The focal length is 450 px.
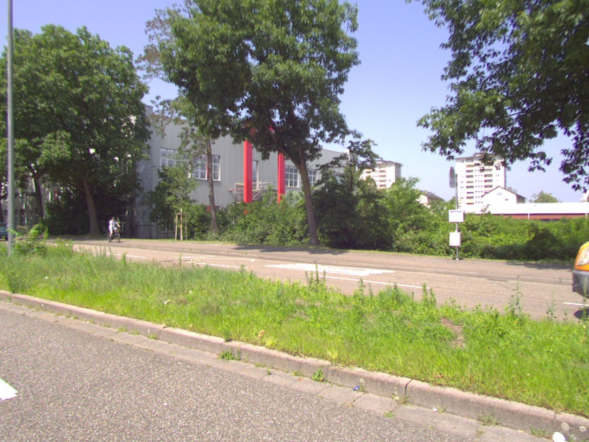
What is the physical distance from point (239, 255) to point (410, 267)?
319 inches

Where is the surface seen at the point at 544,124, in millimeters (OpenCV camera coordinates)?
(8652, -3254, 15564)

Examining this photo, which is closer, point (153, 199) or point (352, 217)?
point (352, 217)

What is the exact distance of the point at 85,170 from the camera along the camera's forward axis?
35473 millimetres

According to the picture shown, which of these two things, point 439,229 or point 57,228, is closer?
point 439,229

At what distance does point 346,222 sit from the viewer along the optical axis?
2453 cm

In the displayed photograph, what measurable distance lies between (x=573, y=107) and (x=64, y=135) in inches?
1170

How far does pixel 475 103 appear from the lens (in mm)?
14358

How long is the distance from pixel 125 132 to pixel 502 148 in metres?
31.5

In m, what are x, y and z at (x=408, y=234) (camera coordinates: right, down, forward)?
(7.46, 0.84, 29.57)

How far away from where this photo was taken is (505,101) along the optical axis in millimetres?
14104

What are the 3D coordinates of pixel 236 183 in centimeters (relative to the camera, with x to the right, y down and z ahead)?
(-735, -469, 5655)

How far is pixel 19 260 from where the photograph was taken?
1037 centimetres

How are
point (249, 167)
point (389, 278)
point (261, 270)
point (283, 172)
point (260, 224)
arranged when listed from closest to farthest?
point (389, 278) → point (261, 270) → point (260, 224) → point (249, 167) → point (283, 172)

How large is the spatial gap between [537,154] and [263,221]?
2675cm

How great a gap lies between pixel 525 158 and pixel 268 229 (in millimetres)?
18963

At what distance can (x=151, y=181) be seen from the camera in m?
46.9

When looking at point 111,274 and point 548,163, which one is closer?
point 111,274

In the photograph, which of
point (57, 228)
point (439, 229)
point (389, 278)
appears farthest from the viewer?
point (57, 228)

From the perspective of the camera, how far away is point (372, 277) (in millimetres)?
12210

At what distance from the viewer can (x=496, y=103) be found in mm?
14261

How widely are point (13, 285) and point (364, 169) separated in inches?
717

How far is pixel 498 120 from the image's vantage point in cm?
1617
